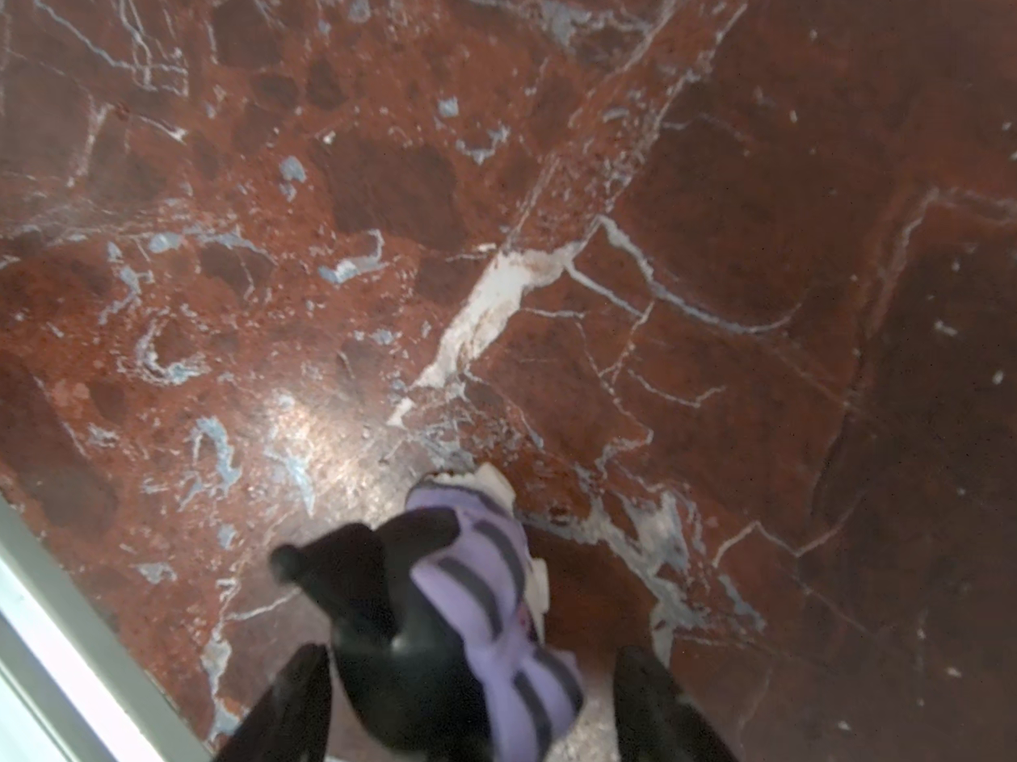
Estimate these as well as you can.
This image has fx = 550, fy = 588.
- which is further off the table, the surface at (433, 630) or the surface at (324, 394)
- the surface at (433, 630)
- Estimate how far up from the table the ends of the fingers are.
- around 1.0 inches
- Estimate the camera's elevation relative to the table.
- around 4.7 inches
